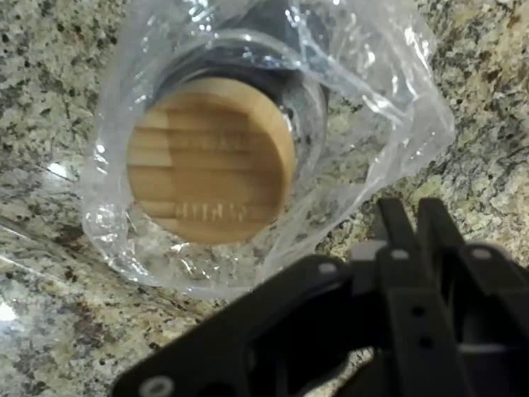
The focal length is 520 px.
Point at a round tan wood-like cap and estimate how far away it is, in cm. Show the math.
Position in the image: (212, 151)
Endpoints: (128, 161), (294, 161)
Span in the image = 294 − 128 = 166 px
Actual span ≈ 4.9 cm
Depth = focal length × actual span / span in the image = 520 × 4.9 / 166 = 15.3 cm
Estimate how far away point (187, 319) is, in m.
0.329
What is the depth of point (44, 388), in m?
0.335
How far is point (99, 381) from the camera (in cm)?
33.2
